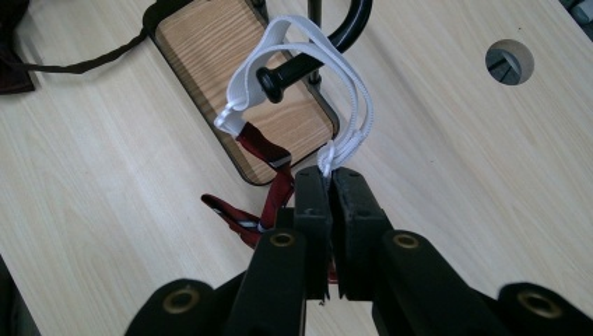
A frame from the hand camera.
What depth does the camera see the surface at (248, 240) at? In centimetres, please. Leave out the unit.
27.7
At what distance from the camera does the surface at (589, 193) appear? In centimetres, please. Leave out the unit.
29.1
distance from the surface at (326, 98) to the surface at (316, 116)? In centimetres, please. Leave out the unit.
2.7
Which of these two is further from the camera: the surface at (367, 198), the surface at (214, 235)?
surface at (214, 235)
